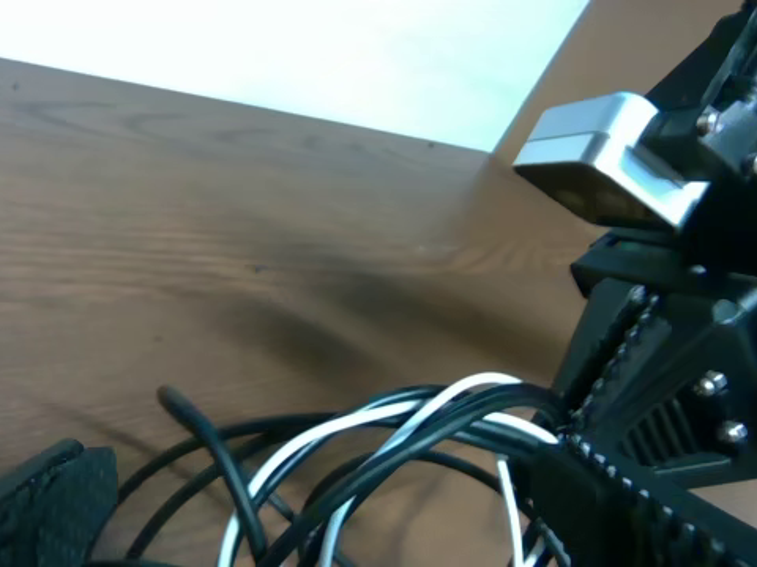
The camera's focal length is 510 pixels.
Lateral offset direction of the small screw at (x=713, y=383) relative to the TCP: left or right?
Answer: right
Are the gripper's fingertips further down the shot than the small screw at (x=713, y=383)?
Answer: yes
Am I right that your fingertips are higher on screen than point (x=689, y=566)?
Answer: yes
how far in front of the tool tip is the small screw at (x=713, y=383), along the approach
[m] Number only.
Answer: 0.049
